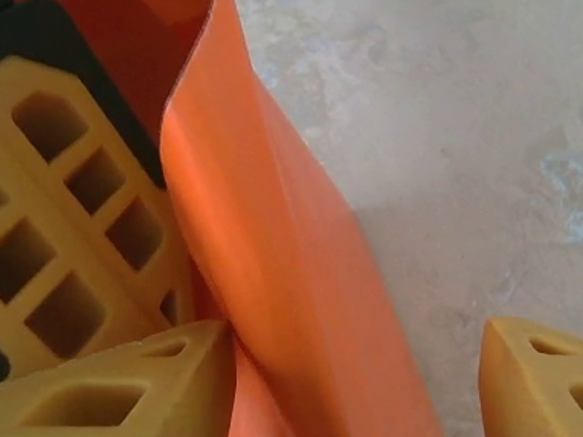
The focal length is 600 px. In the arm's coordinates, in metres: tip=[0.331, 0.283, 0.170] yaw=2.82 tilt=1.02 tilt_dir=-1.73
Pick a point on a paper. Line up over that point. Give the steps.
Paper: at (275, 225)
Spot straight below the gripper: (470, 426)
Offset right in the picture ≈ -0.008 m
Offset up in the picture ≈ 0.013 m
Picture right, in the arm's axes = (cos(yaw), sin(yaw)) = (cos(2.82), sin(2.82)) = (-0.949, 0.316)
Picture up, in the arm's axes = (-sin(yaw), cos(yaw)) = (-0.316, -0.949)
Move = offset right × picture right + offset up × picture up = -0.008 × (-0.949, 0.316) + 0.013 × (-0.316, -0.949) = (0.003, -0.015) m
New position = tip + move = (0.331, 0.283) + (0.003, -0.015) = (0.334, 0.268) m
Length of the move = √(0.003² + (-0.015)²) = 0.015 m
Lined up to begin with (within 0.02 m)? 0.015 < 0.02, so yes
